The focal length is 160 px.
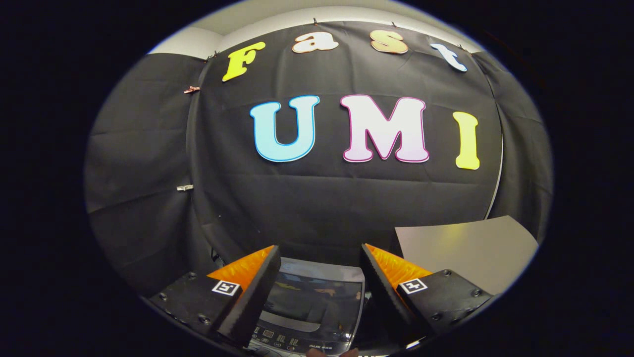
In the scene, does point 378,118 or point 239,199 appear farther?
point 239,199

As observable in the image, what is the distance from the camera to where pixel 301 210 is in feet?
2.377

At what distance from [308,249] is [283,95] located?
0.863 metres

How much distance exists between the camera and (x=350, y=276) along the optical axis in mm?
385

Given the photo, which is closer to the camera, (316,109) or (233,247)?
(316,109)

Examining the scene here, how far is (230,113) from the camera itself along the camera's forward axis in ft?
2.256

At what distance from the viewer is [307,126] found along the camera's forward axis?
0.641m

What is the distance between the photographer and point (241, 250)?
87.8 cm

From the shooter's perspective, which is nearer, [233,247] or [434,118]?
[434,118]

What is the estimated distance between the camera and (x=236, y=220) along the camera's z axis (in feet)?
2.689

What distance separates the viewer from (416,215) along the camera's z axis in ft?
2.070

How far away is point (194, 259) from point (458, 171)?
166.5 centimetres

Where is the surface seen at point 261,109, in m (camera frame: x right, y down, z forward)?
(-0.283, -0.413, 0.653)

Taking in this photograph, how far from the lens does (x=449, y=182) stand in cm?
56.7

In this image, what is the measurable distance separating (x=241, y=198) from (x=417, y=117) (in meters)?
0.945

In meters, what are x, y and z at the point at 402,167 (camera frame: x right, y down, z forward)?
(0.334, -0.083, 0.606)

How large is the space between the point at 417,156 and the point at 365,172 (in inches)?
9.51
